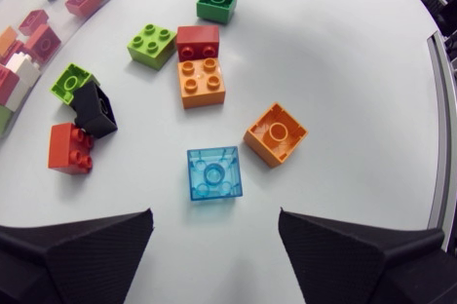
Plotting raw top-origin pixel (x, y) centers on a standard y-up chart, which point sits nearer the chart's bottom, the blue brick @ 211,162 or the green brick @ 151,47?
the green brick
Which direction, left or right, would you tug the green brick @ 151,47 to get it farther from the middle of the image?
left
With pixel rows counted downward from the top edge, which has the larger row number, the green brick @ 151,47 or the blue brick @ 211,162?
the blue brick
